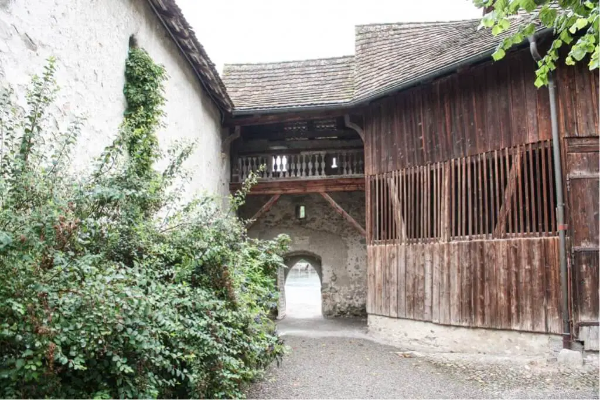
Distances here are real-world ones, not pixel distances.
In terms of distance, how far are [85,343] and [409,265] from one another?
7173 mm

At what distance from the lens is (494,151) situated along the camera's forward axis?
8.39 metres

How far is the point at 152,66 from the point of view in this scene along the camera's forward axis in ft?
25.9

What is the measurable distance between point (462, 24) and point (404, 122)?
3.40 meters

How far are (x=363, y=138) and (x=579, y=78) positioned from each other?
473 cm

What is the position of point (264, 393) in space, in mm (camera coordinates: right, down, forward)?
(-436, 2382, 6070)

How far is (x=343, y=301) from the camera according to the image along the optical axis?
44.5 feet

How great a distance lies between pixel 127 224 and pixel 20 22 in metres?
2.33

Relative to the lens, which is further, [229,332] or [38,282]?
[229,332]

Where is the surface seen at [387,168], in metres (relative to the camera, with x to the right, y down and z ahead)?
(1.85, -0.67, 10.50)

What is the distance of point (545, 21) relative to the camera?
3.85 meters

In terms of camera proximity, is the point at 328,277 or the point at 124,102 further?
the point at 328,277

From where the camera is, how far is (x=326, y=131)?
1363cm

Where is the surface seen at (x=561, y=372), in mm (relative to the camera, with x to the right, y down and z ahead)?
(3742, 2465, 7074)

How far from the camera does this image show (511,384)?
22.3 feet

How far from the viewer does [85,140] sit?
6.27 meters

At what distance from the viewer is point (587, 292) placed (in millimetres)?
7215

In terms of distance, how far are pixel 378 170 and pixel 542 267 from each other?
4100 millimetres

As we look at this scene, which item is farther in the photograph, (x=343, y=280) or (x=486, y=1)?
(x=343, y=280)

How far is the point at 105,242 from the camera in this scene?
4273 mm

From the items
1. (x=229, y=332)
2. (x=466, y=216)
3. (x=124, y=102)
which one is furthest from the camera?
(x=466, y=216)

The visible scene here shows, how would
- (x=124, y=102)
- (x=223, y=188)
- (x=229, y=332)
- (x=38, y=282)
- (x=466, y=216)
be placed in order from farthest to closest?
1. (x=223, y=188)
2. (x=466, y=216)
3. (x=124, y=102)
4. (x=229, y=332)
5. (x=38, y=282)

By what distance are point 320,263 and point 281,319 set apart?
2.02 meters
